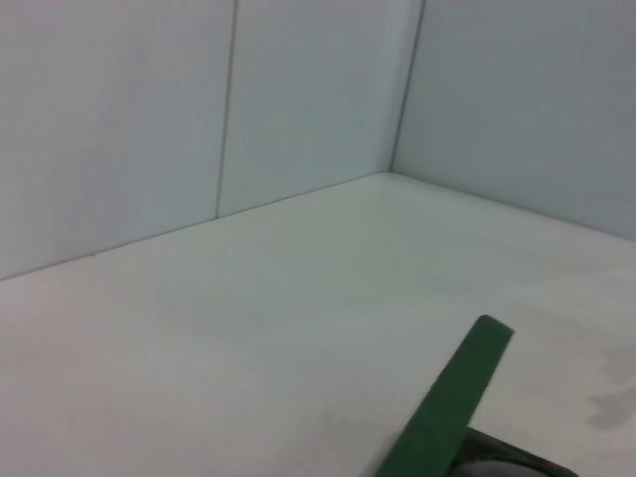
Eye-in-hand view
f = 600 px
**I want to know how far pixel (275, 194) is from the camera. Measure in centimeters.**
63.9 cm

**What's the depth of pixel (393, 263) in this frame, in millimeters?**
545 mm

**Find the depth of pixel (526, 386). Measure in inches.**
15.3 in

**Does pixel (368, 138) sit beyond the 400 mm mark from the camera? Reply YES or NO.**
YES

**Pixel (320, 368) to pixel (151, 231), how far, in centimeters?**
20.4 cm

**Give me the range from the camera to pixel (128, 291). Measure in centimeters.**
41.4 cm

